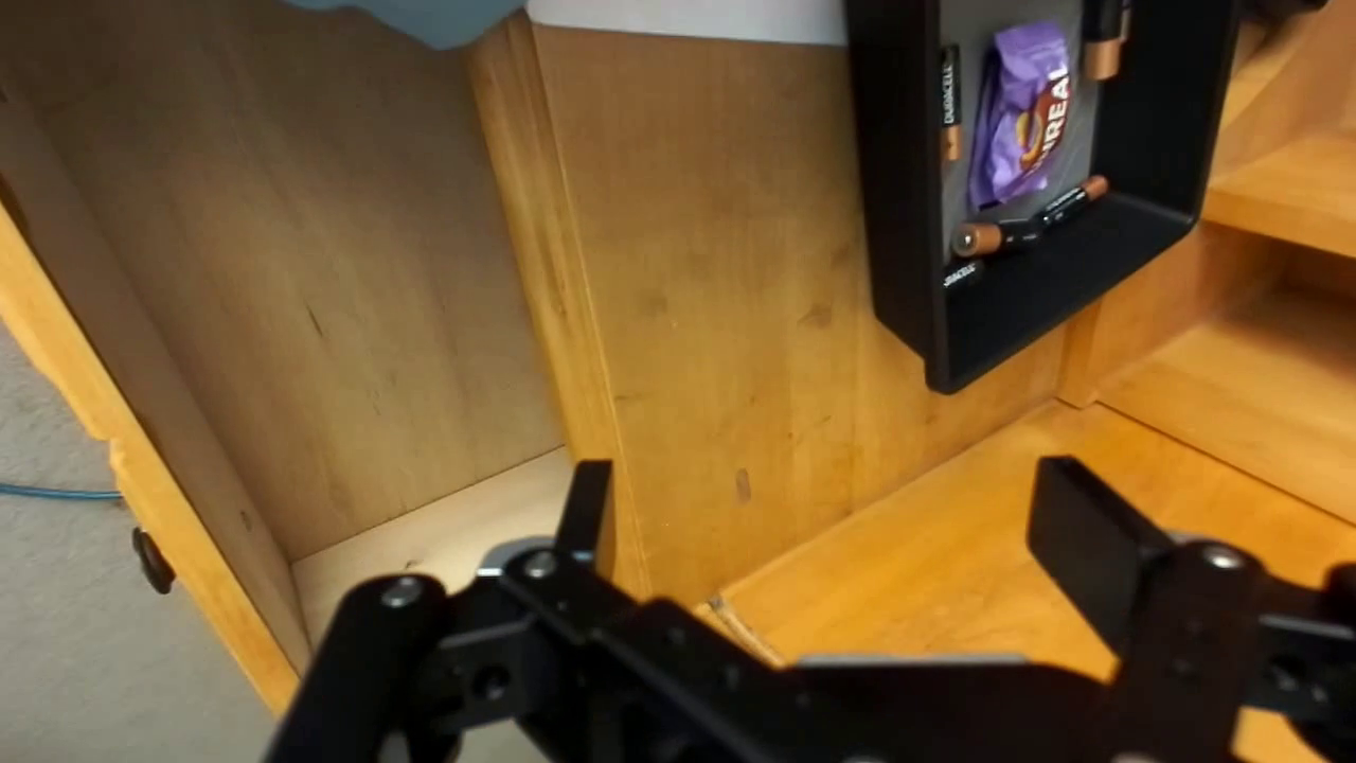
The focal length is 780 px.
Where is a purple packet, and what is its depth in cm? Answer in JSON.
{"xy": [1022, 118], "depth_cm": 30.7}
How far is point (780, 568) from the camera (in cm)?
38.2
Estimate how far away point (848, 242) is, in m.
0.314
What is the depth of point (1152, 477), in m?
0.405
